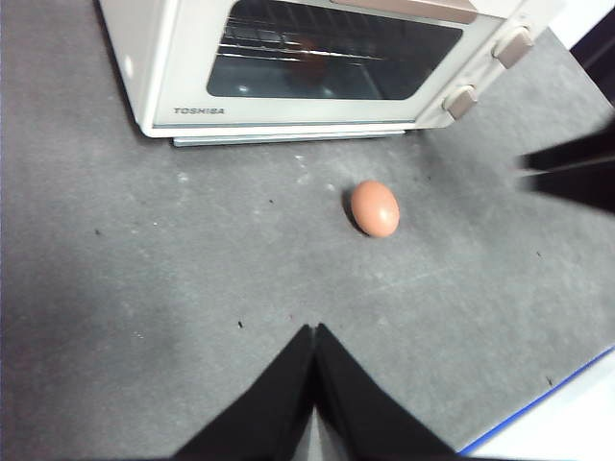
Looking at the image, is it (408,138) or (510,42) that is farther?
(408,138)

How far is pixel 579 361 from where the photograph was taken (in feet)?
1.555

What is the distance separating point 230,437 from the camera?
0.072 metres

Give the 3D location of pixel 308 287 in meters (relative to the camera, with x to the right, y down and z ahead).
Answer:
(-0.005, 0.049, 0.374)

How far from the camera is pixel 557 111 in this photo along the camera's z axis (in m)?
0.777

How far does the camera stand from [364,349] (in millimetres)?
368

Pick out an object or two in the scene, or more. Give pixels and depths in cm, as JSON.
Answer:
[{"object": "egg", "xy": [375, 207], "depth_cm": 41.6}]

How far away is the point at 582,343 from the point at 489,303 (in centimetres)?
13.1

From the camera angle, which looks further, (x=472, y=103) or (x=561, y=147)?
(x=472, y=103)

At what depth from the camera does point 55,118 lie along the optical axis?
35.1cm

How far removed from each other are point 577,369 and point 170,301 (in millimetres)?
422

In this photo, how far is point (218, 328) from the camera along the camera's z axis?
0.323 meters

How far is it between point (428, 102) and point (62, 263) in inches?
15.00

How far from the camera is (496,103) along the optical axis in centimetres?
69.0

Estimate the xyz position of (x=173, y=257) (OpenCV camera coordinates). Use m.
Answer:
(-0.108, 0.021, 0.334)

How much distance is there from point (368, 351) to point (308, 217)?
13.3 centimetres

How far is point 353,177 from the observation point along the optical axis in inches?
18.42

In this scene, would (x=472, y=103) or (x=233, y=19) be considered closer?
(x=233, y=19)
